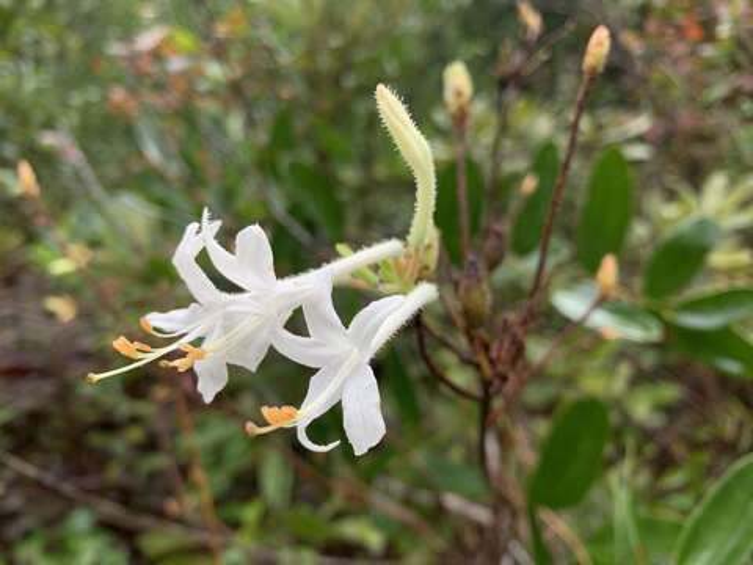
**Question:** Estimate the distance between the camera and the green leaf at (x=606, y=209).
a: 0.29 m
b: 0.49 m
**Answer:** a

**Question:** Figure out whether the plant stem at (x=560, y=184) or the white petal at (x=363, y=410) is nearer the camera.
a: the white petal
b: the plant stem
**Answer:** a

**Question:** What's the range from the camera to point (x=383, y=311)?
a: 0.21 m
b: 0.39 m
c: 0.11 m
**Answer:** a

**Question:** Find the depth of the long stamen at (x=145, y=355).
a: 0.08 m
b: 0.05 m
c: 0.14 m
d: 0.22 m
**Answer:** d

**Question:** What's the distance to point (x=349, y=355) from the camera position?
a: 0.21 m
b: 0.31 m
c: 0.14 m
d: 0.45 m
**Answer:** a

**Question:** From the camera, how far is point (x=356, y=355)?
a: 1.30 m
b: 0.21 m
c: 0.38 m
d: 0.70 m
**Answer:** b

